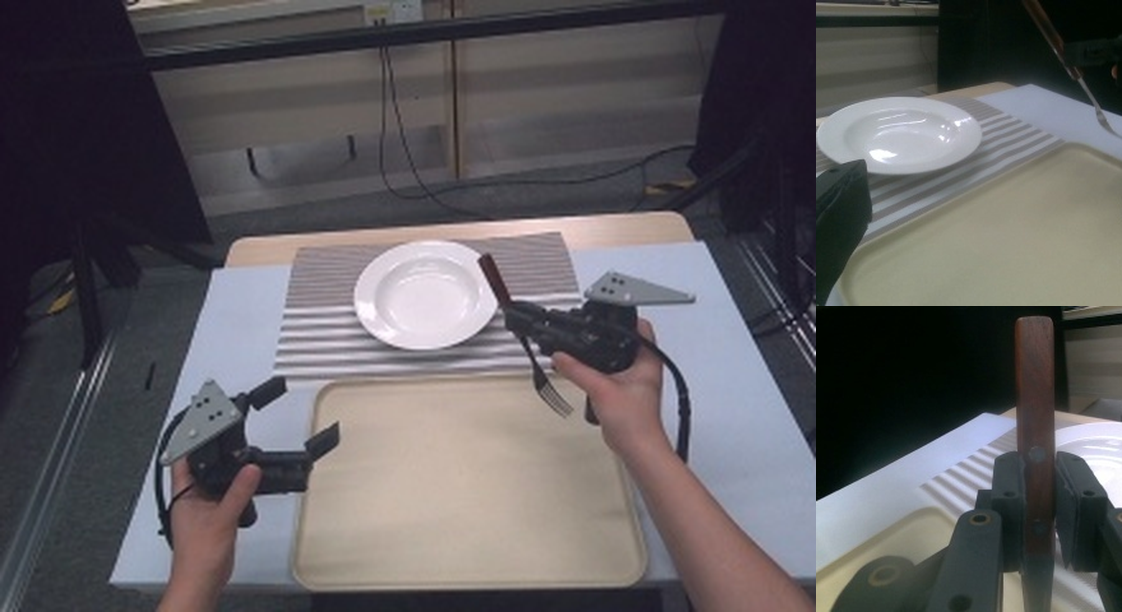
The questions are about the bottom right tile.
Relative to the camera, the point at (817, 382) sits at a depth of 70 centimetres.
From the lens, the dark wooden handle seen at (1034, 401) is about 9 centimetres away.
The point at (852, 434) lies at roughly 76 centimetres from the camera.
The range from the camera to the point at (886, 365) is 76 centimetres.
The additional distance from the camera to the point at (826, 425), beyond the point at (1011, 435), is 23 centimetres.
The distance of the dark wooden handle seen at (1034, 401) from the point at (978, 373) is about 87 centimetres.
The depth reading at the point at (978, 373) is 92 centimetres.
